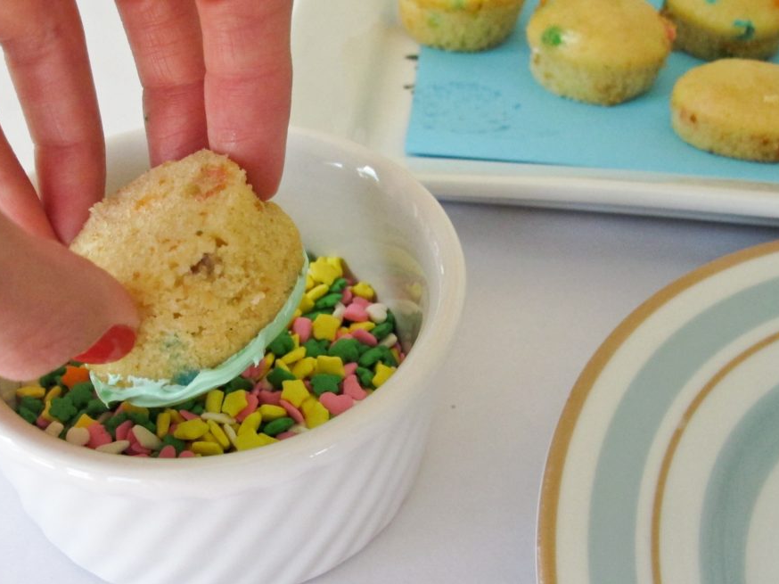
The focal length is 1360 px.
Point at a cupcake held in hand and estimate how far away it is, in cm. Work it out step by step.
Location: (193, 275)
Opposite edges: (172, 401), (214, 153)
Apparent span = √((214 − 172)² + (401 − 153)²) = 252 px
Physical span ≈ 4.1 cm
Distance from the camera = focal length × physical span ÷ apparent span = 1360 × 4.1 ÷ 252 = 22.1 cm
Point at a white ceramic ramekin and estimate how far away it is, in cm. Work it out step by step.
Location: (277, 480)
Opposite edges: (92, 571), (453, 232)
Apparent span = √((453 − 92)² + (571 − 232)²) = 495 px
Physical span ≈ 7.9 cm
Distance from the camera = focal length × physical span ÷ apparent span = 1360 × 7.9 ÷ 495 = 21.7 cm
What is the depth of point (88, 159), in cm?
24.0
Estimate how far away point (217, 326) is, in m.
0.216
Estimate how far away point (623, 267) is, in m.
0.291
